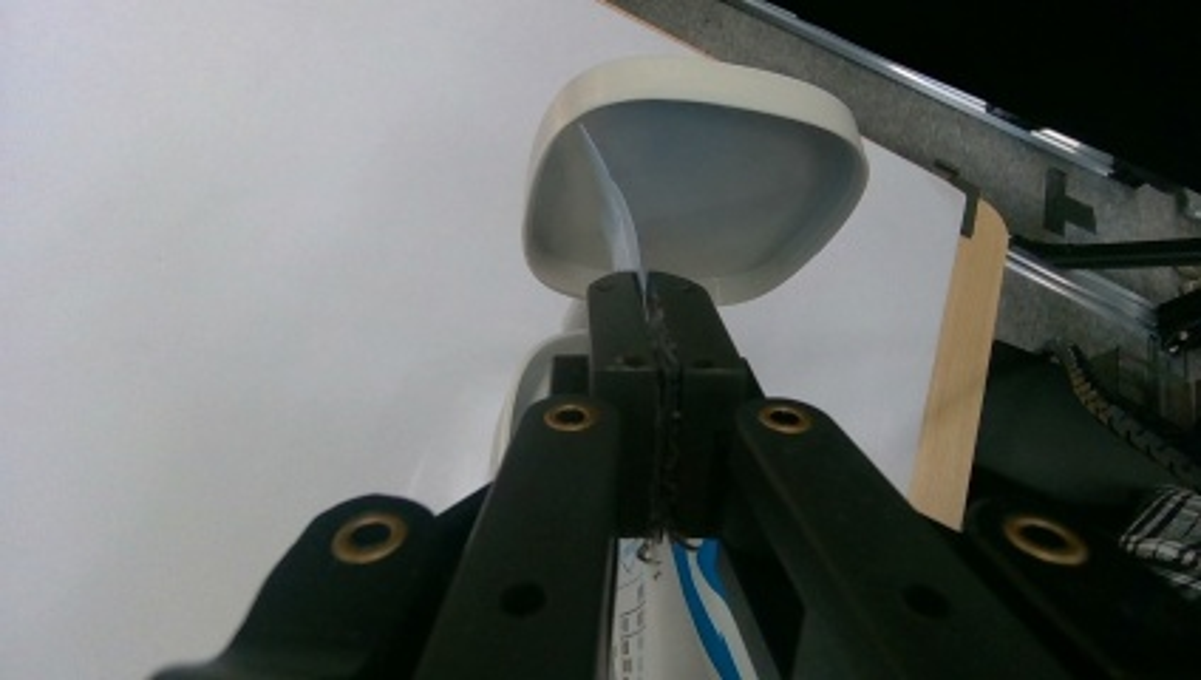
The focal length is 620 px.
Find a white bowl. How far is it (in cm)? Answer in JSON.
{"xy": [695, 177], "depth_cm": 14.1}
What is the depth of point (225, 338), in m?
0.25
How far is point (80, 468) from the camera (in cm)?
22.4
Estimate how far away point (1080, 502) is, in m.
0.35
